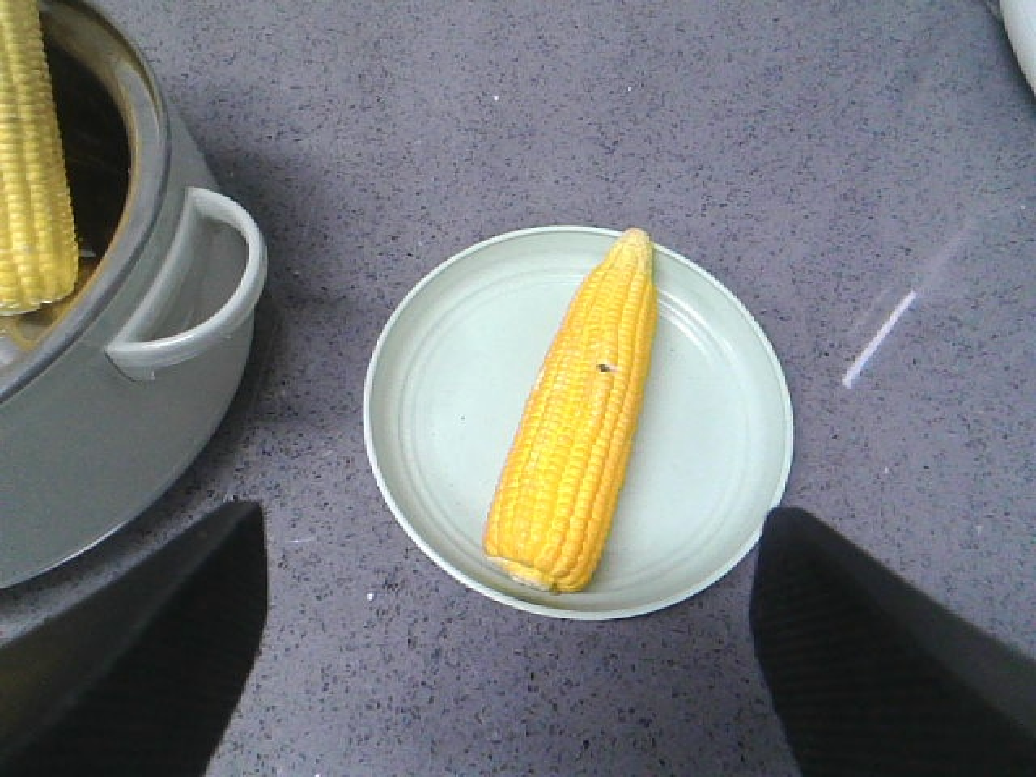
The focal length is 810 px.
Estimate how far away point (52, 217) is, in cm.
31.5
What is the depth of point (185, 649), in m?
0.094
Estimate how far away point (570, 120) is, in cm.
49.0
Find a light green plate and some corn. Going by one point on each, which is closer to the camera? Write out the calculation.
Light green plate: pixel (462, 347), depth ≈ 39.8 cm
Corn: pixel (562, 476), depth ≈ 32.8 cm
Depths: 32.8 < 39.8
Closer to the camera: corn
